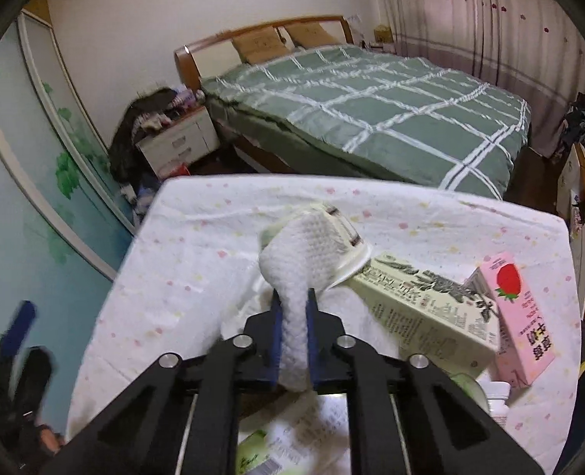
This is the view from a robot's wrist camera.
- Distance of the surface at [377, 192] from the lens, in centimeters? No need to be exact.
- That's 25 centimeters.
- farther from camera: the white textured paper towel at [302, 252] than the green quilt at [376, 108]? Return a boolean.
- False
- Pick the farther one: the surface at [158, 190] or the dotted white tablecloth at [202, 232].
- The more distant is the surface at [158, 190].
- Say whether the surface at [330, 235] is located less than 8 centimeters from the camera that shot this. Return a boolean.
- False
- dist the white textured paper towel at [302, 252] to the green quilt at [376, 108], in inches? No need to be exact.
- 37 inches
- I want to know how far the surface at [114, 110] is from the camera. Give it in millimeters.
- 1326 millimeters.
